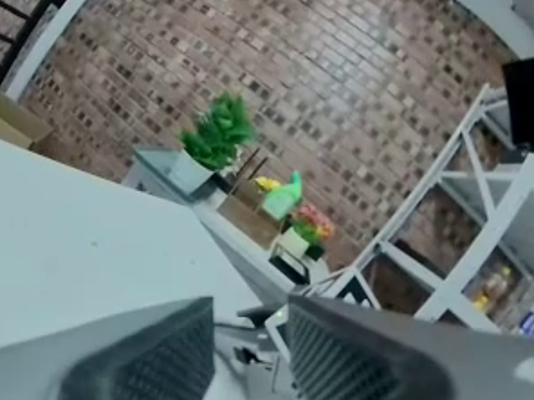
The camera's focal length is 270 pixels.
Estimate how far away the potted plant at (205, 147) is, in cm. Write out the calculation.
Actual size: about 25.3 cm
Edges: (172, 181), (244, 110)
Size in pixels = sqrt((244 - 172)^2 + (181 - 110)^2) = 101 px
Depth = focal length * actual size / size in pixels = 270 * 25.3 / 101 = 67.6 cm
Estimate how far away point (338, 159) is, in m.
1.209
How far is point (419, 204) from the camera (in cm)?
113.7
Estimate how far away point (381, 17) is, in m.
1.183
